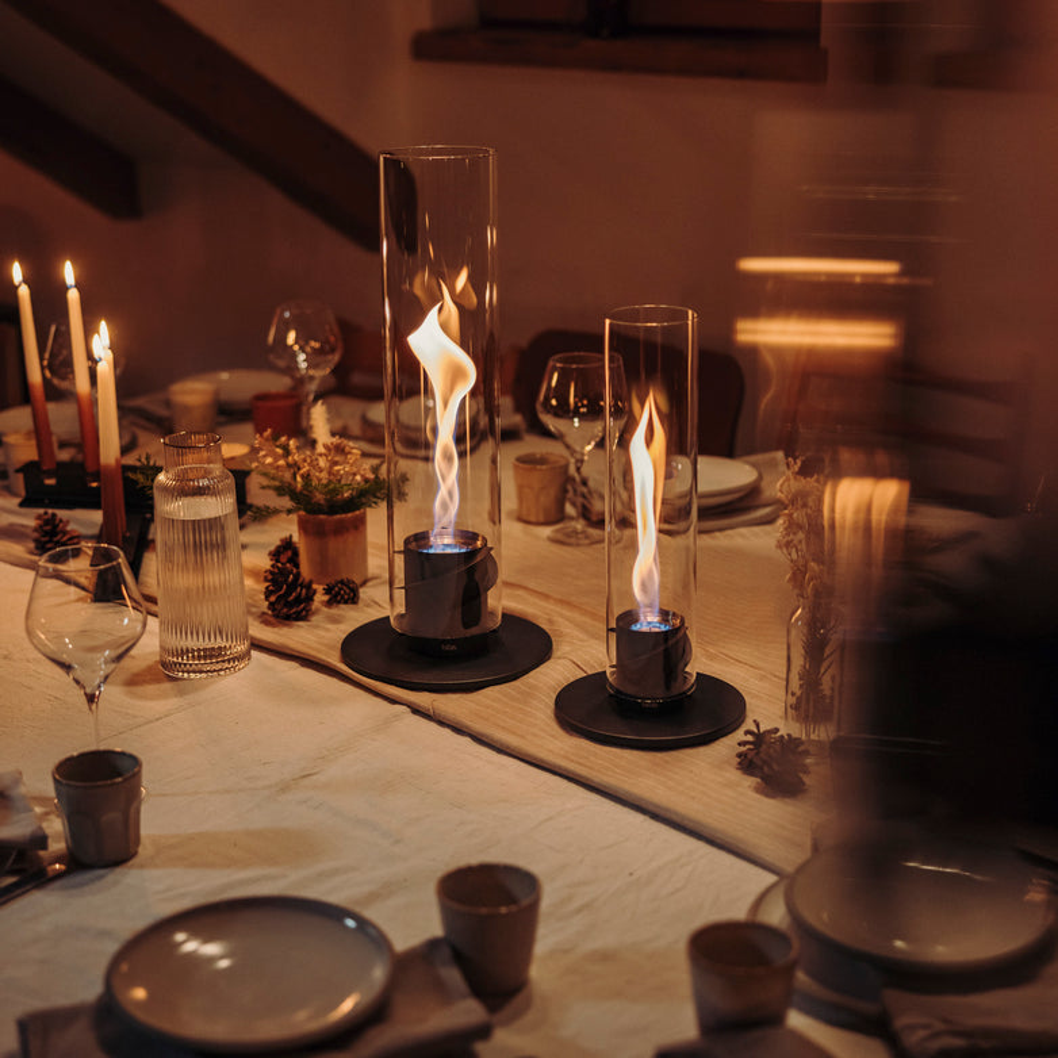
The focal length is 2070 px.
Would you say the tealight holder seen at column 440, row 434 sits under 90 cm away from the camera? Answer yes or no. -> No.
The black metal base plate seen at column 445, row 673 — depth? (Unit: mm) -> Roughly 1966 mm from the viewpoint.
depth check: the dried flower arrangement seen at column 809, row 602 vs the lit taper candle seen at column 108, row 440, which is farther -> It's the lit taper candle.
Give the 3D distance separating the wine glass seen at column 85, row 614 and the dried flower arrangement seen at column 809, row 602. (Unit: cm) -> The distance is about 61.7 cm.
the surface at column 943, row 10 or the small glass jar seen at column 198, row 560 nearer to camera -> The surface at column 943, row 10 is closest.
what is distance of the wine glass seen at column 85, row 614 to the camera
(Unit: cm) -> Depth: 171.5 cm.
